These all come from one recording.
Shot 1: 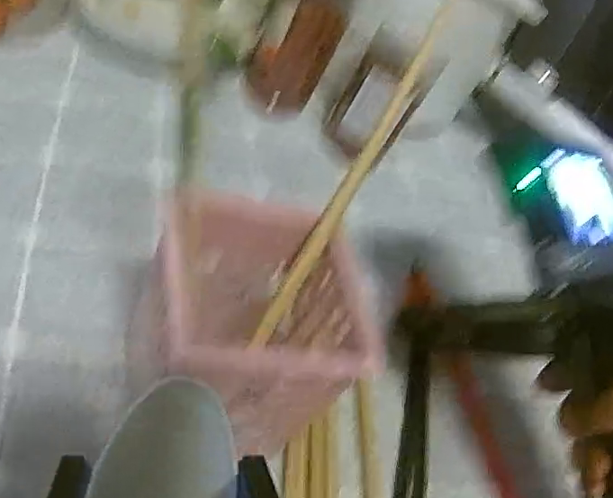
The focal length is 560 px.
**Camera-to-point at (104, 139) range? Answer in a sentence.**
The point at (104, 139) sits about 34.9 cm away.

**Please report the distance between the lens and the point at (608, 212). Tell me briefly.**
Roughly 24.7 cm from the viewpoint.

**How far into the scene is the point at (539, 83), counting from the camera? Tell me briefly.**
49.4 cm from the camera.

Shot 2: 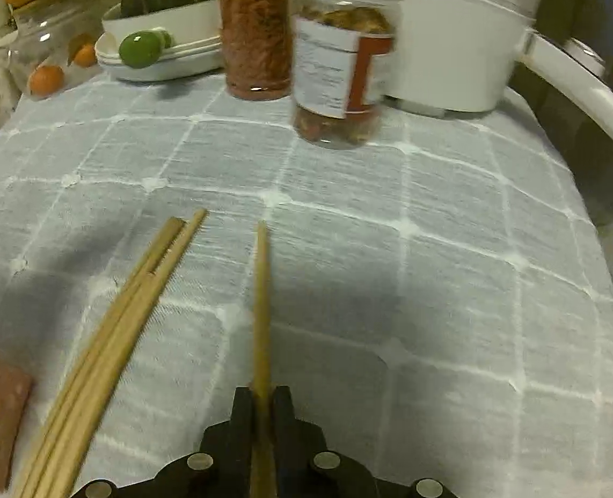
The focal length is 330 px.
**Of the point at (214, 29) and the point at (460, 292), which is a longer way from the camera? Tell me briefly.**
The point at (214, 29), I'd say.

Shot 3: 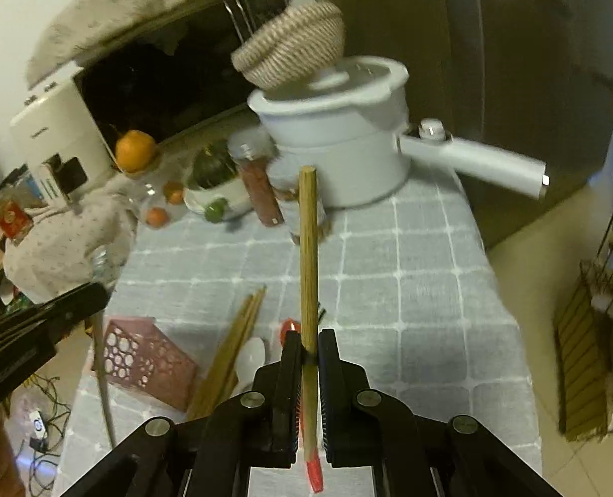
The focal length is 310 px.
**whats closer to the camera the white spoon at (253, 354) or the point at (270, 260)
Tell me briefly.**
The white spoon at (253, 354).

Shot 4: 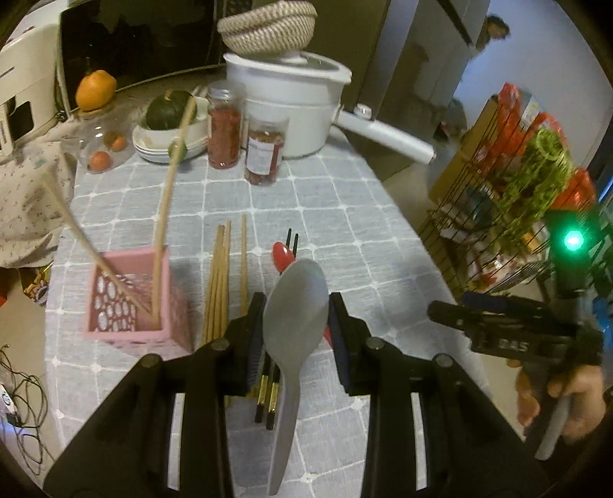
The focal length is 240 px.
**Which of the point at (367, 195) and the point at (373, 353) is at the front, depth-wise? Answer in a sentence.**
The point at (373, 353) is closest.

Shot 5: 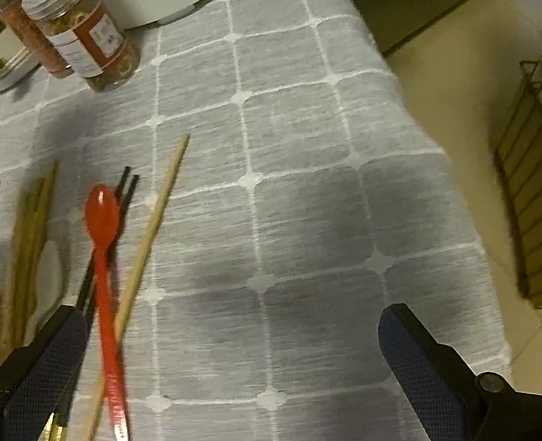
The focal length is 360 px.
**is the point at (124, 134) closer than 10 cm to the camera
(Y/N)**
N

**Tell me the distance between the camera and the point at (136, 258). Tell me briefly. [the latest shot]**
About 22.9 cm.

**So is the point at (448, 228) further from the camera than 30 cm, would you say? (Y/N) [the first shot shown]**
Y

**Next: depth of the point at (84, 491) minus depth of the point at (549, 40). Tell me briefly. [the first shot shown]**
About -51.4 cm.

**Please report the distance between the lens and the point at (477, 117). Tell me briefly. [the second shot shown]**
25.3 cm.

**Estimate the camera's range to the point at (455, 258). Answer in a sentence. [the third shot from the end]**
Its depth is about 34.8 cm.

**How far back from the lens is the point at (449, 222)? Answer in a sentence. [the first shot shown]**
It's 45.8 cm away.

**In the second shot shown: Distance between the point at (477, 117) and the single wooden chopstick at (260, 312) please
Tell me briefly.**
Just about 25.7 cm.

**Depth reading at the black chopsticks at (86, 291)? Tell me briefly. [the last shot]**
Roughly 22.9 cm.

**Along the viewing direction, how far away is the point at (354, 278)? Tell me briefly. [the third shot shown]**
37.3 cm, roughly.

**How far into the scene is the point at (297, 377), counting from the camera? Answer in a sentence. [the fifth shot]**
The point at (297, 377) sits about 19.0 cm away.

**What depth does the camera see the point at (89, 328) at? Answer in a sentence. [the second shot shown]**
The camera is 12.6 cm from the point at (89, 328).

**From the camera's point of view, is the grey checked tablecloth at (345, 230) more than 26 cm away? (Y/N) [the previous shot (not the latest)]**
Y

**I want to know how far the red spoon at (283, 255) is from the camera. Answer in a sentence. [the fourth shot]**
It's about 28.1 cm away.

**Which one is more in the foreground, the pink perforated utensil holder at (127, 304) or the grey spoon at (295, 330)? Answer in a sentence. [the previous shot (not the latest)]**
The grey spoon sits closer.

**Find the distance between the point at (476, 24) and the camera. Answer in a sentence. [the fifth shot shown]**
It's roughly 63.1 cm from the lens.

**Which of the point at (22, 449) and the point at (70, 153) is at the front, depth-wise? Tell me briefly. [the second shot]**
the point at (22, 449)

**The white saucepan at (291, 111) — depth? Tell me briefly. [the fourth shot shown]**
About 32.9 cm from the camera.

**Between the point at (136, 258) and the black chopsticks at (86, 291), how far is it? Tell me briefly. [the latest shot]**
Estimated: 4.8 cm.

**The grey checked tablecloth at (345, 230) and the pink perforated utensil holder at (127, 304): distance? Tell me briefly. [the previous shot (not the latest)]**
Roughly 30.1 cm.

